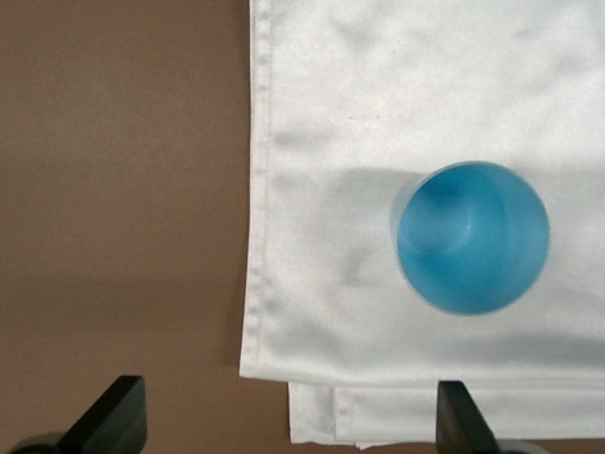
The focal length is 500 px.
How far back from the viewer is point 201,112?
316 millimetres

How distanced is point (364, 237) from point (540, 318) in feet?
0.42

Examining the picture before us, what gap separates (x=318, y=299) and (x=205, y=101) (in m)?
0.14

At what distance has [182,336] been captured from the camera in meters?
0.34

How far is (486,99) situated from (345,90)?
0.09 m

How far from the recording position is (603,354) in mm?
321

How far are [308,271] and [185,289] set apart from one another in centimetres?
8.2

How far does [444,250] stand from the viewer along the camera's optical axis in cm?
31.8

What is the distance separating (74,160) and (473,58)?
0.856ft

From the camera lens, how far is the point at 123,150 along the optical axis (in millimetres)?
320

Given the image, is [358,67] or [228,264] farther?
[228,264]

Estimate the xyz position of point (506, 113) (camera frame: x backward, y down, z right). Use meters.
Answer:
(-0.308, -0.072, 0.130)

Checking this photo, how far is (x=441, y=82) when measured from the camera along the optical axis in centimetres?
30.6

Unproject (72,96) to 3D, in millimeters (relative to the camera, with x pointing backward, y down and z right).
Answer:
(-317, -82, -145)

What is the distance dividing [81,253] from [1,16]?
6.13 inches

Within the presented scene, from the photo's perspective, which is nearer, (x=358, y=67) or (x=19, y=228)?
(x=358, y=67)

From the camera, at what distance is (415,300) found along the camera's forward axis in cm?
32.2

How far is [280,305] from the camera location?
1.055 ft

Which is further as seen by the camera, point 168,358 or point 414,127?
point 168,358

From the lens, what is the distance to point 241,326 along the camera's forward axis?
33.3 centimetres

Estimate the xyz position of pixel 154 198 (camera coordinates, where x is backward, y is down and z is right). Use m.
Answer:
(-0.324, -0.019, -0.095)
